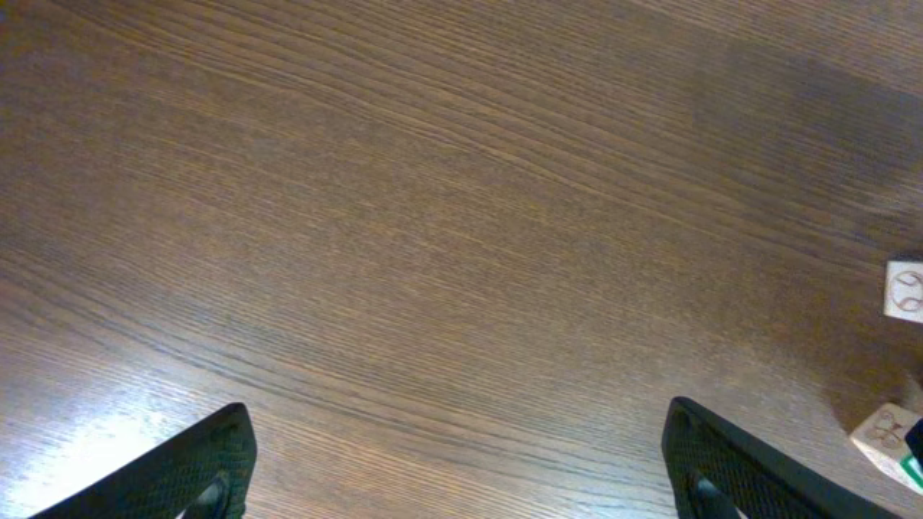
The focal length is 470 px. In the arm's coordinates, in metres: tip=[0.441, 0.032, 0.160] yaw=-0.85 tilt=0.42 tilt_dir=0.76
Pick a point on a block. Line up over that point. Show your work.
Block: at (899, 304)
Where the gripper would land: (465, 310)
Error right in the image: about 0.233 m
Error up in the image: about 0.007 m
Image right, in the arm's axes = (cos(yaw), sin(yaw)) = (cos(-0.85), sin(-0.85)) = (0.660, -0.751)
Image up, in the arm's axes = (-sin(yaw), cos(yaw)) = (0.751, 0.660)
Move = error right * image right + error up * image up = 0.233 * (0.660, -0.751) + 0.007 * (0.751, 0.660) = (0.159, -0.170) m
Goal = tip + move = (0.441, 0.032) + (0.159, -0.170) = (0.600, -0.138) m
Length of the move = sqrt(0.159^2 + (-0.170)^2) = 0.233 m
Lined up to begin with (within 0.02 m)? 0.233 >= 0.02, so no
